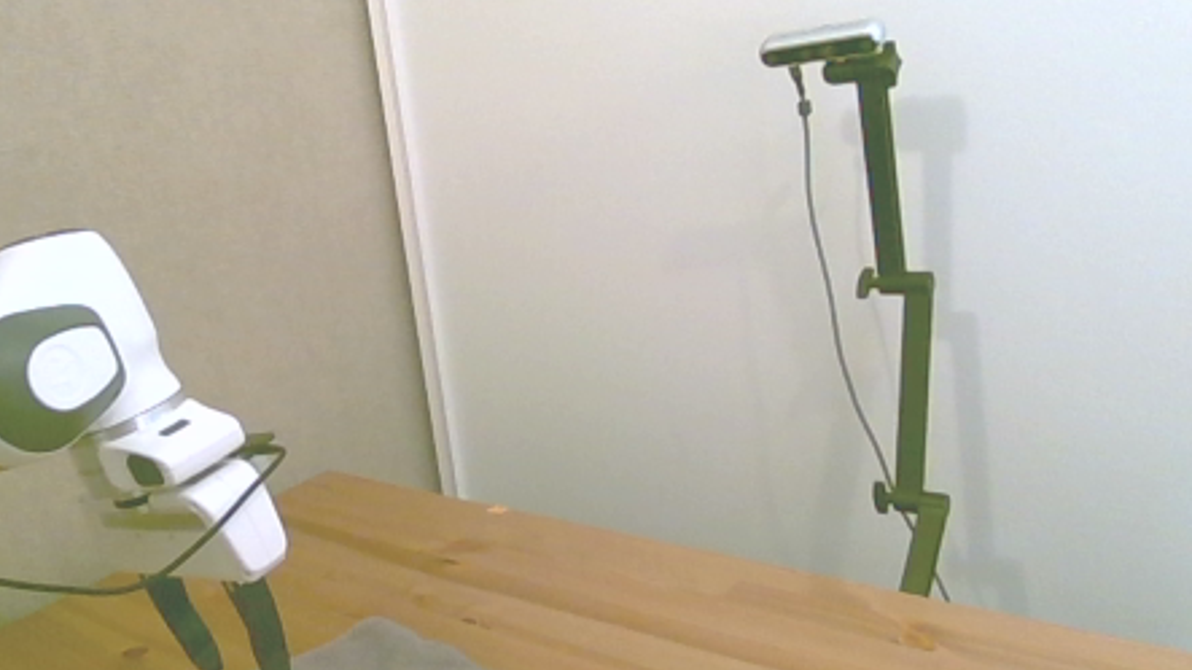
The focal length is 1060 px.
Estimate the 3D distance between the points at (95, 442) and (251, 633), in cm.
17.0
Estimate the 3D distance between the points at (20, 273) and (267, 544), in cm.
23.2
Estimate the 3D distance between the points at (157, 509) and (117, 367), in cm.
12.2
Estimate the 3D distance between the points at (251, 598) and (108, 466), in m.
0.132
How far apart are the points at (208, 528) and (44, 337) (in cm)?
16.6
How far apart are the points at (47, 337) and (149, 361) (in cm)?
10.0
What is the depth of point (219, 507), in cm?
68.1
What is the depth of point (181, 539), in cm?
72.9
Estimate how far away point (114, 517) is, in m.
0.786
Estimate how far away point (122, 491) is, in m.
0.706
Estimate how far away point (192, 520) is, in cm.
71.4
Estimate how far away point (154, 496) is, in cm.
70.4
